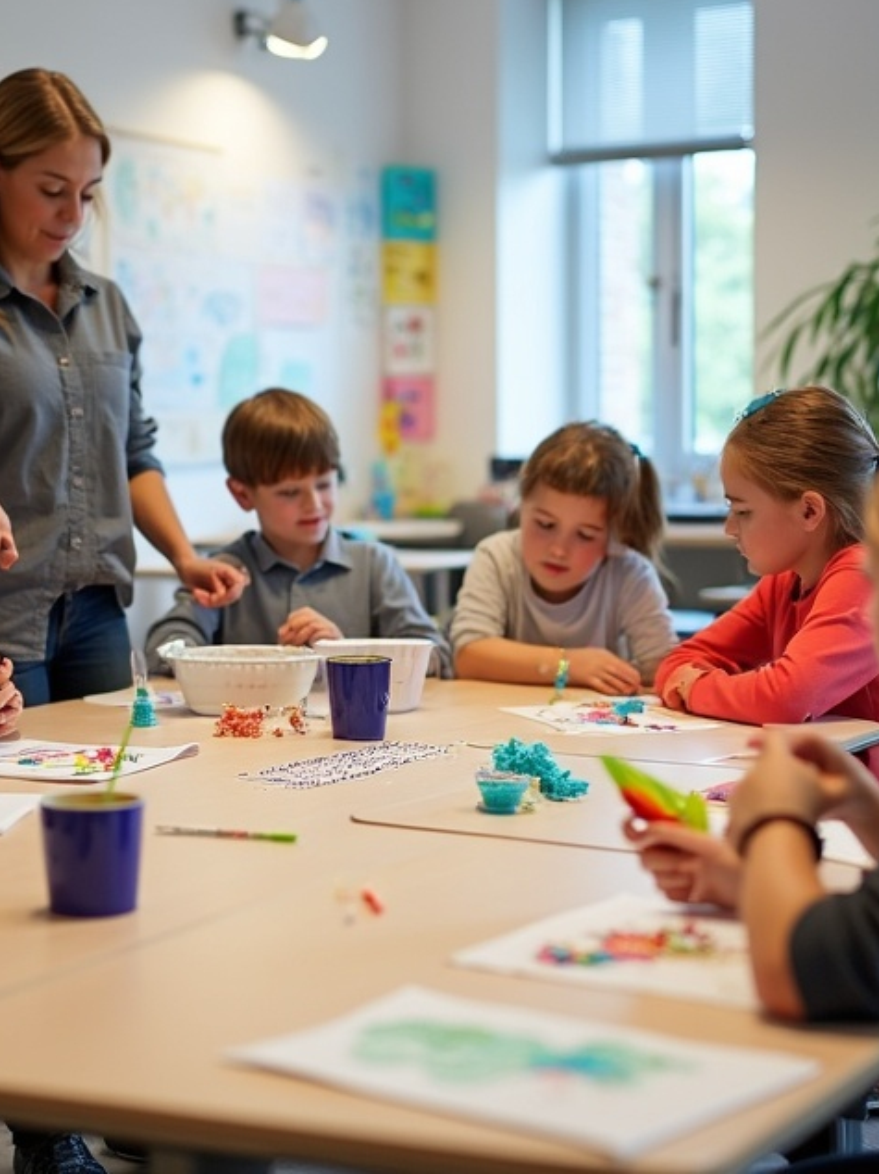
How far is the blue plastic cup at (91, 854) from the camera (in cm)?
144.9
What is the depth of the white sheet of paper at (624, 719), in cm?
256.1
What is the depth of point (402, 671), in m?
2.63
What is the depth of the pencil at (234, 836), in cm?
175.2
